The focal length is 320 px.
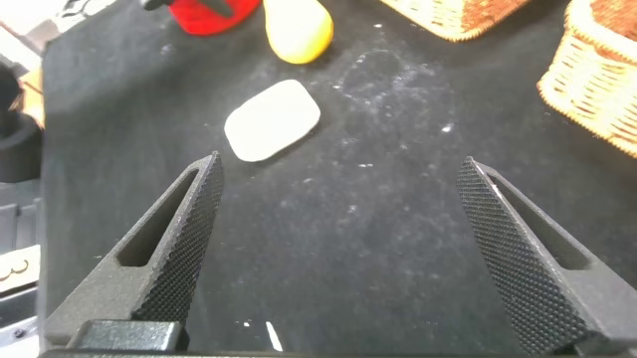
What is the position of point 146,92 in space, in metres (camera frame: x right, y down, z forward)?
(-0.224, -0.118, 0.425)

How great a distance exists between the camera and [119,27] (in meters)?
0.550

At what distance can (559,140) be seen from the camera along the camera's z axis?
9.25 inches

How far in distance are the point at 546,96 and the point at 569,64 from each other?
0.032m

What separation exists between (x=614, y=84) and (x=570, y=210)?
0.083m

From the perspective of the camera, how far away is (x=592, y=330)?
2.47 inches

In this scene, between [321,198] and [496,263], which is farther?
[321,198]

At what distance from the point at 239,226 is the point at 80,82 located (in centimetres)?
41.7

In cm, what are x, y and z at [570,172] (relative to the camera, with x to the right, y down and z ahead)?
(17.6, -0.7, 22.2)

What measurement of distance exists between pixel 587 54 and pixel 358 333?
23.2 cm

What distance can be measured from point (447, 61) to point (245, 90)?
21.4cm

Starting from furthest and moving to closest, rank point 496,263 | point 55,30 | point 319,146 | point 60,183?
point 55,30 → point 60,183 → point 319,146 → point 496,263

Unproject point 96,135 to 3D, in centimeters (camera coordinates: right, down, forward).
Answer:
(-28.3, -6.0, 41.2)

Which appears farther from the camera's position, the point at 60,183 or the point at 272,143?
the point at 60,183

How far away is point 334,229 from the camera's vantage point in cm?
25.2

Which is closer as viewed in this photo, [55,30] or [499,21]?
[499,21]

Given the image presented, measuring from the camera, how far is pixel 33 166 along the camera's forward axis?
447 millimetres

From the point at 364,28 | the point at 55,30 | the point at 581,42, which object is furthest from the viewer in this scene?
the point at 55,30

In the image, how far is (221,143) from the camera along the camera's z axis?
0.338 m

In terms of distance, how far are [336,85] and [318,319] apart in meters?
0.221

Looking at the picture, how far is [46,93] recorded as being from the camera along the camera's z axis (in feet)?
1.676

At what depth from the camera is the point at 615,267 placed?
7.42 inches

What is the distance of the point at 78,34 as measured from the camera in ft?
1.934
